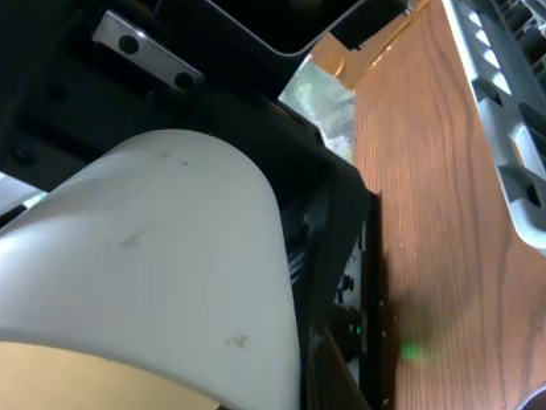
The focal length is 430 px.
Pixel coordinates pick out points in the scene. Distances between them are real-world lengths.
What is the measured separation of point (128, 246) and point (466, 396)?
0.316m

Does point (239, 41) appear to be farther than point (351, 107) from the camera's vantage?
No

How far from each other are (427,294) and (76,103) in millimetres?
347

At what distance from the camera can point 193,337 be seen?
6.4cm

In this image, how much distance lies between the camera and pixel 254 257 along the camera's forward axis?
9.1 centimetres

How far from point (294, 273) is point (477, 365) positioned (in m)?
0.249

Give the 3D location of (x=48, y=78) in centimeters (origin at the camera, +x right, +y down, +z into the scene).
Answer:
(-6.9, -3.9, 13.3)

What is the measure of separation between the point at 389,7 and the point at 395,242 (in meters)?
0.387

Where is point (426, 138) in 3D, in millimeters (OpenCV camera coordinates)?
(188, -82, 517)

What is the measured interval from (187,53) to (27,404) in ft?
0.343

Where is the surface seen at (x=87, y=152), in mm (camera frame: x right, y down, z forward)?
(-62, -17, 145)

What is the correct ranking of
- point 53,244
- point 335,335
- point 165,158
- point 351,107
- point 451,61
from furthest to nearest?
point 351,107
point 451,61
point 335,335
point 165,158
point 53,244

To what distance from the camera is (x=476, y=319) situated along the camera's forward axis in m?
0.331

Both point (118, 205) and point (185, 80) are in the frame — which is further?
point (185, 80)

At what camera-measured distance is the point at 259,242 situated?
97 mm

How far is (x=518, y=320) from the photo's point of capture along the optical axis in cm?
29.8

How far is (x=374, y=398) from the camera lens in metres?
0.382

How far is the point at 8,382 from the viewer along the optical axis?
0.324 feet

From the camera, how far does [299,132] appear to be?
147 millimetres

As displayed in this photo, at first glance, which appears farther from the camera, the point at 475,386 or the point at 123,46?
the point at 475,386

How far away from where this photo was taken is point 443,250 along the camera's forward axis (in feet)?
1.316

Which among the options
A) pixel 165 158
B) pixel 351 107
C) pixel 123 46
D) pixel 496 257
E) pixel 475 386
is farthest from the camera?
pixel 351 107

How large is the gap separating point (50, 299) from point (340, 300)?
1.388 ft
